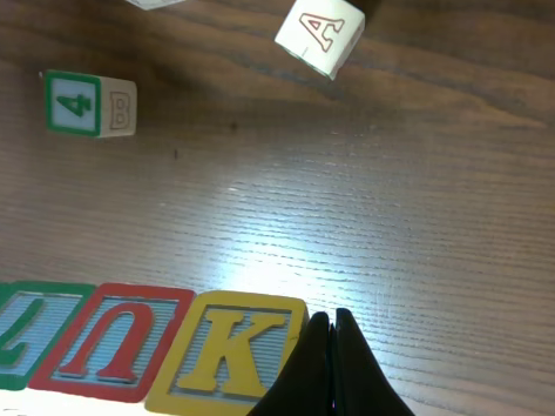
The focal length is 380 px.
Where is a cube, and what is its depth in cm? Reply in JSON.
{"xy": [92, 102], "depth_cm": 18.4}
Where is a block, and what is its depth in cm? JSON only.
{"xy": [320, 32], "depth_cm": 16.7}
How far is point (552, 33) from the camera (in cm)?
18.4
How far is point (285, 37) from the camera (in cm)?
16.9
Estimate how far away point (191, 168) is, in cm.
21.7
